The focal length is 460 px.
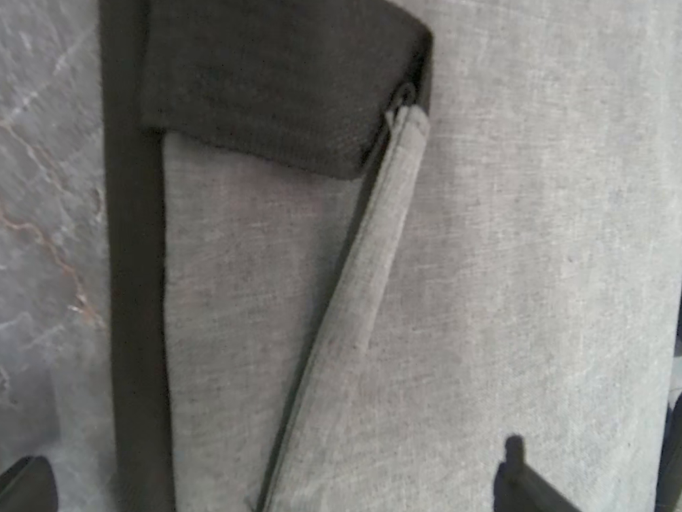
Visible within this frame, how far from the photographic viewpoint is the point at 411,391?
136 millimetres

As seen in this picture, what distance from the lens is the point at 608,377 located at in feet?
0.76

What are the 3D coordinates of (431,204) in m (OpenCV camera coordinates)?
(0.022, -0.013, 0.125)

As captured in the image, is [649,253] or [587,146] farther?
[649,253]

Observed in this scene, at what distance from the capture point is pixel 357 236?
0.11 meters

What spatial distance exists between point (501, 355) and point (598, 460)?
0.374 feet

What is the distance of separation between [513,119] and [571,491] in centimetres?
15.5

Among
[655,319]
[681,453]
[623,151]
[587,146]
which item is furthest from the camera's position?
[681,453]

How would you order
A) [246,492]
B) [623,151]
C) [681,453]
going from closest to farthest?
[246,492] < [623,151] < [681,453]

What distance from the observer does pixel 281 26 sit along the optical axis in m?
0.09

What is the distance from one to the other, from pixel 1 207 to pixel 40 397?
0.132ft

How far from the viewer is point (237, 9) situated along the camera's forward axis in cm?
8.6

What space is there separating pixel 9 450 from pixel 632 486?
1.049ft

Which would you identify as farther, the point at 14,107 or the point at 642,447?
the point at 642,447

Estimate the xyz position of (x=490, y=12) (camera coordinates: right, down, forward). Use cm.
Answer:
(3.9, -6.1, 12.7)

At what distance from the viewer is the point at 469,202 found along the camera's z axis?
0.14 meters

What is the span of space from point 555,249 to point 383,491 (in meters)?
0.10

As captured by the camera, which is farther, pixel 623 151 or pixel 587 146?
pixel 623 151

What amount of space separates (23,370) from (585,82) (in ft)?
0.62

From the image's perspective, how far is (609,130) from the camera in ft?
0.64

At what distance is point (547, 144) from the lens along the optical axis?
15.8 centimetres

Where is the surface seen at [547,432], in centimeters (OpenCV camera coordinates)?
(7.4, 6.1, 19.0)

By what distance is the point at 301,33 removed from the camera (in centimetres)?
8.9
